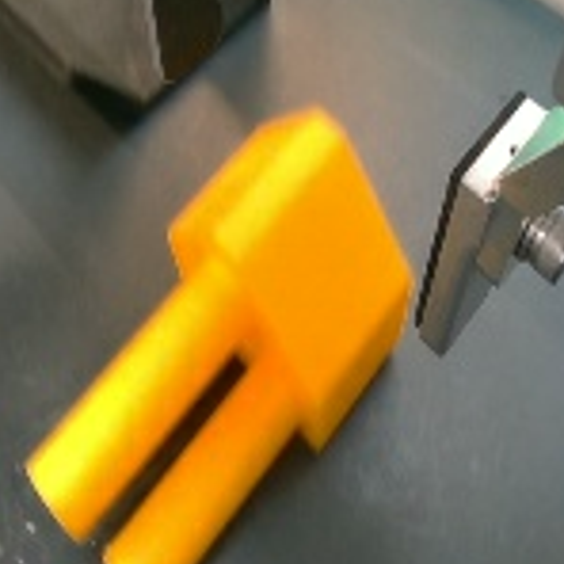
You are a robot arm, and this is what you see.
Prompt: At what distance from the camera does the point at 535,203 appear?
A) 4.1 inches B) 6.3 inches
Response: A)

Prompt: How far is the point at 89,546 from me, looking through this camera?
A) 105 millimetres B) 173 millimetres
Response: B)

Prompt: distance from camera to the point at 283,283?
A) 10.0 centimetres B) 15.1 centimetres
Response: B)

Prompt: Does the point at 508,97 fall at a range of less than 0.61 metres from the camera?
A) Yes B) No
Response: A)

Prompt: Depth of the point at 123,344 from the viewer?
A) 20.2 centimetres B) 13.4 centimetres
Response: A)

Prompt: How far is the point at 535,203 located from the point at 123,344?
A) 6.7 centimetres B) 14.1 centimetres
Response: B)

